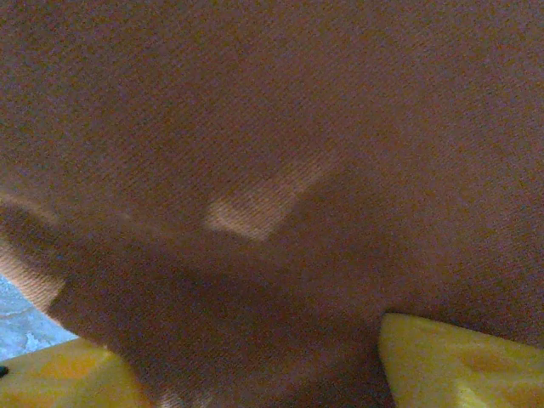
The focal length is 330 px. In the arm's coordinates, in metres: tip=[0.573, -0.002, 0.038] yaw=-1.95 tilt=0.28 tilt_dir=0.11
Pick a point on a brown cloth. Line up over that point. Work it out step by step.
Brown cloth: at (239, 178)
Spot straight below the gripper: (276, 330)
Error right in the picture ≈ -0.008 m
Error up in the picture ≈ 0.043 m
Picture right, in the arm's axes = (cos(yaw), sin(yaw)) = (cos(-1.95), sin(-1.95)) = (-0.370, -0.929)
Picture up, in the arm's axes = (-sin(yaw), cos(yaw)) = (0.929, -0.370)
Move = error right × picture right + error up × picture up = -0.008 × (-0.370, -0.929) + 0.043 × (0.929, -0.370) = (0.043, -0.008) m
Target = tip + move = (0.573, -0.002) + (0.043, -0.008) = (0.616, -0.010) m
Distance to move = √(0.043² + (-0.008)²) = 0.044 m
Lined up before the move (within 0.02 m)? 0.044 ≥ 0.02, so no
